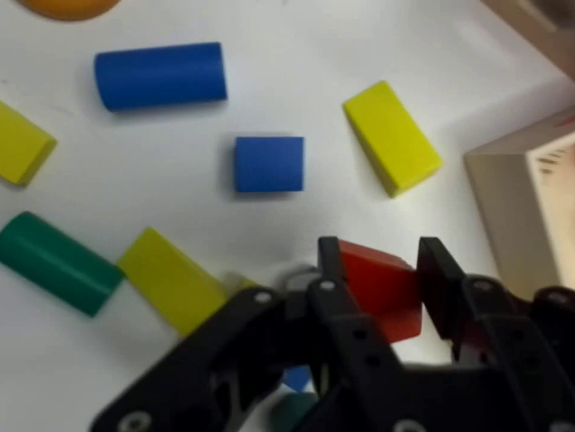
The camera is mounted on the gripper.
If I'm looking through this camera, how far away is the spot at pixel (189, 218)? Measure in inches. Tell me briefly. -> About 9.8in from the camera.
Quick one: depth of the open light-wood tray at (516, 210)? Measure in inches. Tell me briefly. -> 9.0in or so.
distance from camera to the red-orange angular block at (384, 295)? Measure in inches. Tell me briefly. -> Estimated at 6.5in.
